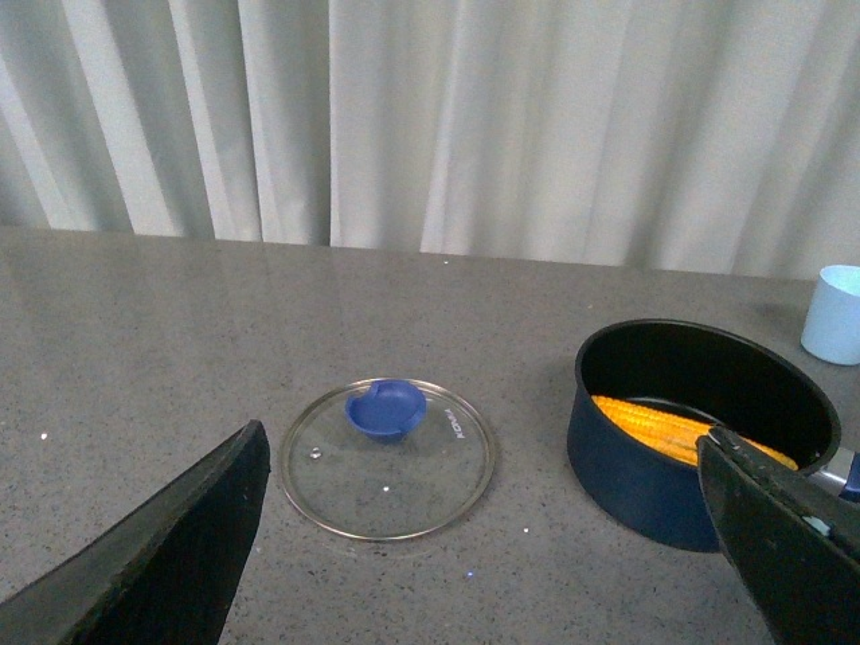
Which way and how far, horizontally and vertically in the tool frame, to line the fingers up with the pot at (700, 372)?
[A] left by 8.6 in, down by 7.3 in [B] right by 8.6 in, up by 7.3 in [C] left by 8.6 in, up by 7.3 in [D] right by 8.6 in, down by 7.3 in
[D]

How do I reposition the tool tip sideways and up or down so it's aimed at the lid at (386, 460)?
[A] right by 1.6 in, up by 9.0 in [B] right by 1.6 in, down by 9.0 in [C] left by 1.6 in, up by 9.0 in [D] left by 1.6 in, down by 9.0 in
[D]

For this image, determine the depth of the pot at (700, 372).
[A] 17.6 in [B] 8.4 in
[A]

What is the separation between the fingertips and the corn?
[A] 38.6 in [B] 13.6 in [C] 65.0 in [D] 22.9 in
[B]

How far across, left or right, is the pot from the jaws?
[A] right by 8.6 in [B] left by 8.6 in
[A]

